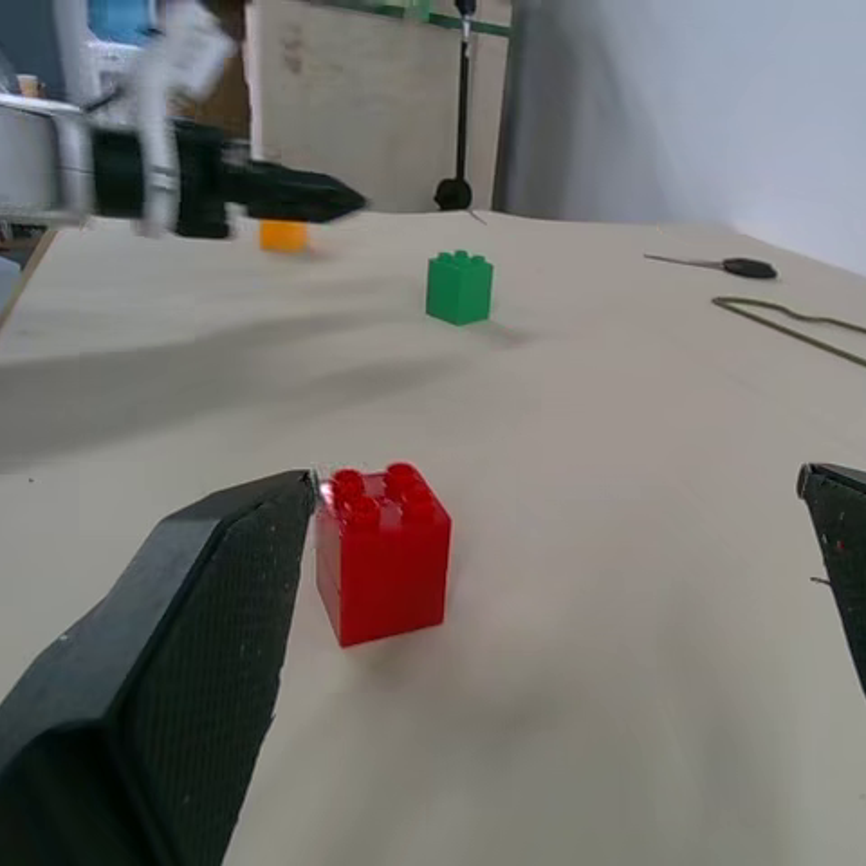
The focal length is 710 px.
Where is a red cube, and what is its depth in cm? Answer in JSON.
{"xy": [385, 551], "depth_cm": 19.1}
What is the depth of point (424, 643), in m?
0.205
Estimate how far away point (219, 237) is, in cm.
37.9
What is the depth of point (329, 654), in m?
0.197
